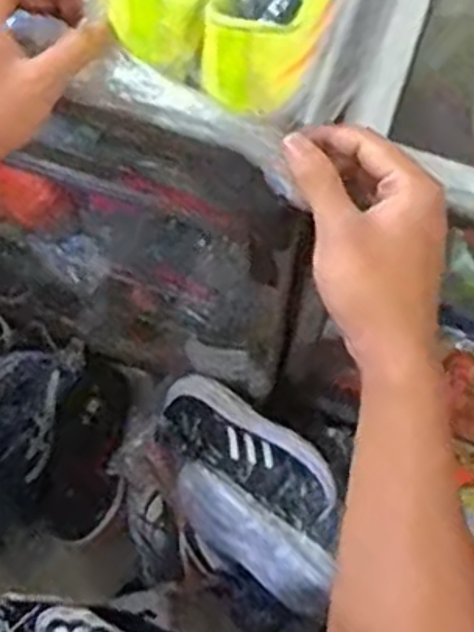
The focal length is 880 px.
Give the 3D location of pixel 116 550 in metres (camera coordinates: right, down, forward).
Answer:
(-0.190, 0.363, 1.419)

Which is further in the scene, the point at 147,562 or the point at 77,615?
the point at 147,562

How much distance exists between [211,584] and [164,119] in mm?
912

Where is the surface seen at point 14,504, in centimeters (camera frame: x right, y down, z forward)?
(-33.4, 28.1, 134.7)

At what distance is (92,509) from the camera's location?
55.43 inches

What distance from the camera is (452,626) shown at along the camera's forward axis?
1.443ft

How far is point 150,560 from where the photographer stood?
55.80 inches

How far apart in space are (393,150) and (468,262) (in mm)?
210

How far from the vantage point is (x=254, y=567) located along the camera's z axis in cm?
123.8

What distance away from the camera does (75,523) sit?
1.399 metres

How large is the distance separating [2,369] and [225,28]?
966mm

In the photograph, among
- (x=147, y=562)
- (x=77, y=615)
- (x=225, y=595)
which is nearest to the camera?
(x=77, y=615)

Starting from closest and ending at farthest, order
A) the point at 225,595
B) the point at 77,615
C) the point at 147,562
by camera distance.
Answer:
the point at 77,615
the point at 225,595
the point at 147,562

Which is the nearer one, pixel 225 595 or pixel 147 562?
pixel 225 595

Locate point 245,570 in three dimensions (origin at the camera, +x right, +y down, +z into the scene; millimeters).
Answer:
(10, 345, 1250)

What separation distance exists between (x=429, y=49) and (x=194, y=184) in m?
0.275

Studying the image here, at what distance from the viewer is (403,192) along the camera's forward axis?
470 millimetres

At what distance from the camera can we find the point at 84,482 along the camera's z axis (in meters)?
1.394

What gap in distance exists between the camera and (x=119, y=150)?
0.670m

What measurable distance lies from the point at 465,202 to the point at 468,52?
0.953 ft

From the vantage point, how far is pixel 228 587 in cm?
127.6

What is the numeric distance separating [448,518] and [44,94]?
314mm
